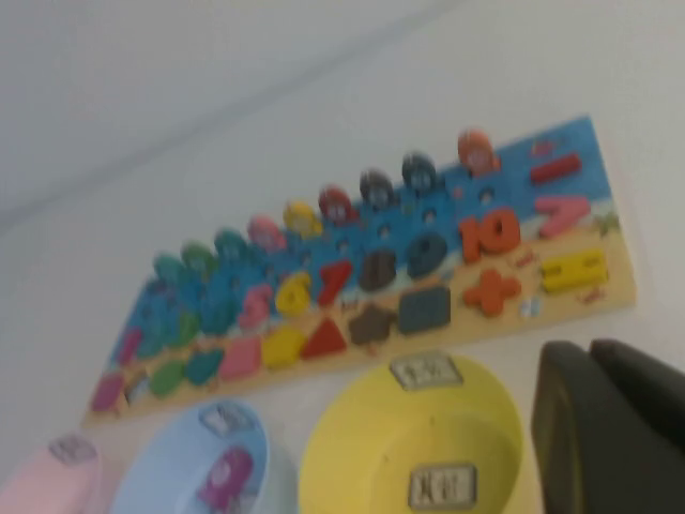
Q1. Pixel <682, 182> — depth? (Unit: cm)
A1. 38.6 cm

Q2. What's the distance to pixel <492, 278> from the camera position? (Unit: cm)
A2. 40.4 cm

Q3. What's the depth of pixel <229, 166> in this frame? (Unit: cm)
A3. 79.7 cm

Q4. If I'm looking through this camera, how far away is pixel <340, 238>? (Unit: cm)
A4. 54.2 cm

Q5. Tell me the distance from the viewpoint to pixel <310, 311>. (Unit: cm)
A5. 48.8 cm

